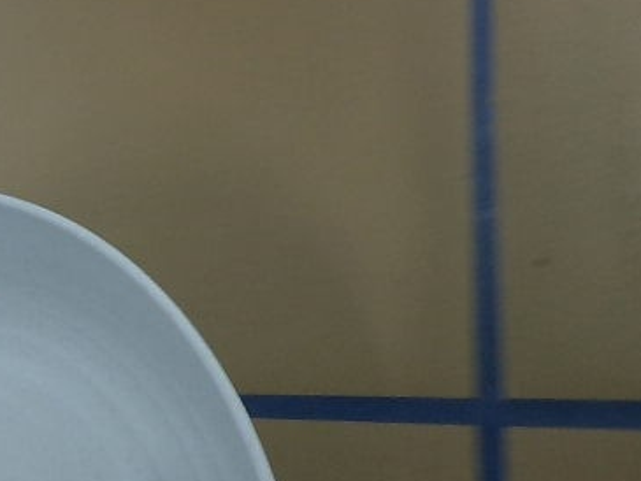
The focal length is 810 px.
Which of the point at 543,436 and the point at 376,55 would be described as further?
the point at 376,55

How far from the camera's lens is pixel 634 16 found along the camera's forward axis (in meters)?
0.339

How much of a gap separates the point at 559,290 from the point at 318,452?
0.108 m

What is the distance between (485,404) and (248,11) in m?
0.228

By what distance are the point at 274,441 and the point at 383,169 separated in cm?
12.3

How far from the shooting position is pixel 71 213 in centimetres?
40.4

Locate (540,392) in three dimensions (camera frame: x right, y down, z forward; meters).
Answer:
(0.077, 0.054, 0.298)

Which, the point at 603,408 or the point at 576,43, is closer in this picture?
the point at 603,408

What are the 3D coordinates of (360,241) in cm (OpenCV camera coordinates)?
(1.7, 0.0, 34.3)

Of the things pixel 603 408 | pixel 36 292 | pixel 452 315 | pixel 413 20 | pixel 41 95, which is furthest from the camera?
pixel 41 95

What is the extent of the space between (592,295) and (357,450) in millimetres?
103

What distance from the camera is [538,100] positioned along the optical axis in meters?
0.339

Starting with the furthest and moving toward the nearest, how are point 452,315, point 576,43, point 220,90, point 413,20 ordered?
point 220,90 → point 413,20 → point 576,43 → point 452,315

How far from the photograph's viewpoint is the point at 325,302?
33.8 centimetres

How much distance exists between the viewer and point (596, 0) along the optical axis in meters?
0.347

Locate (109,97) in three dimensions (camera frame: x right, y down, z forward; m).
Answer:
(-0.112, -0.076, 0.424)

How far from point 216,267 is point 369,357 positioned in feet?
0.274

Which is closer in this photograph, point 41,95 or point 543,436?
point 543,436

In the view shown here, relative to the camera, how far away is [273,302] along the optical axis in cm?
34.6

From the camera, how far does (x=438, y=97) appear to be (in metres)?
0.355

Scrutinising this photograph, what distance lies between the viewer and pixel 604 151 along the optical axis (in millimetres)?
323

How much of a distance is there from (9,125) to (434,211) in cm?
25.1

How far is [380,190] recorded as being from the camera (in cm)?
34.9
